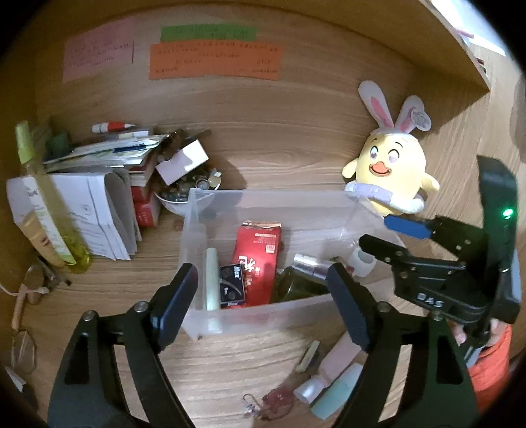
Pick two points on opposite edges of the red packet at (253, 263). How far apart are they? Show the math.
Physical size: about 5.4 cm
Edges: (232, 260), (275, 266)
Size in pixels = sqrt((275 - 232)^2 + (266 - 260)^2) = 43 px
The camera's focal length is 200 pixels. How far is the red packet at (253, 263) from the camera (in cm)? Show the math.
Depth = focal length * physical size / size in pixels = 200 * 5.4 / 43 = 25.1 cm
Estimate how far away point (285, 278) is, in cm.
20.7
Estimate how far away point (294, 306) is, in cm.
14.4
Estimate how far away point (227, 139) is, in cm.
33.2
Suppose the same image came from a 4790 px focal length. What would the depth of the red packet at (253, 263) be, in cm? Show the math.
Depth = focal length * physical size / size in pixels = 4790 * 5.4 / 43 = 601.5 cm
